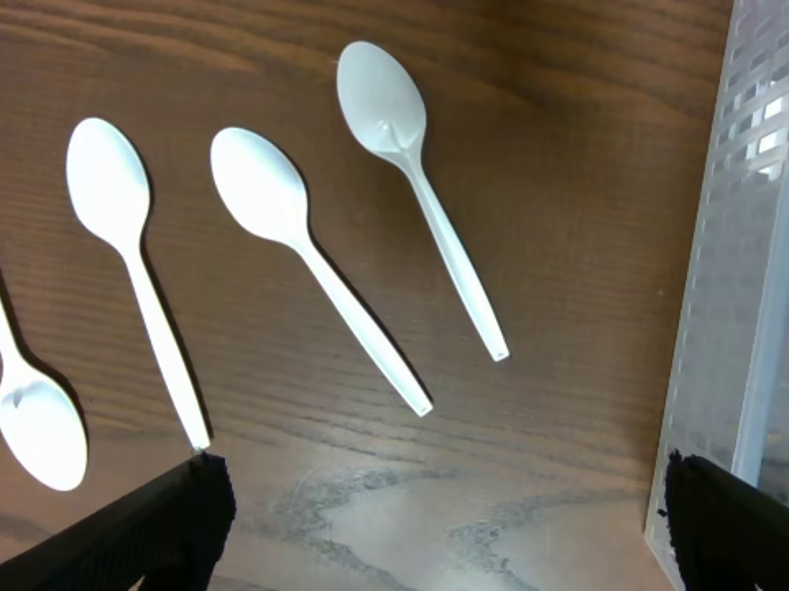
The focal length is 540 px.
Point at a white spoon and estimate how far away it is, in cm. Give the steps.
Pixel: (258, 179)
Endpoints: (222, 130), (395, 388)
Span in the image = sqrt((395 - 222)^2 + (388 - 130)^2) = 311 px
True span ≈ 15.0 cm
Depth = focal length * true span / span in the image = 540 * 15.0 / 311 = 26.0 cm
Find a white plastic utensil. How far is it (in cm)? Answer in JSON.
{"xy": [107, 183], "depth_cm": 25.5}
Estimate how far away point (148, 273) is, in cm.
25.7
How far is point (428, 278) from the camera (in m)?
0.260
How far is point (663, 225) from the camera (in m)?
0.262
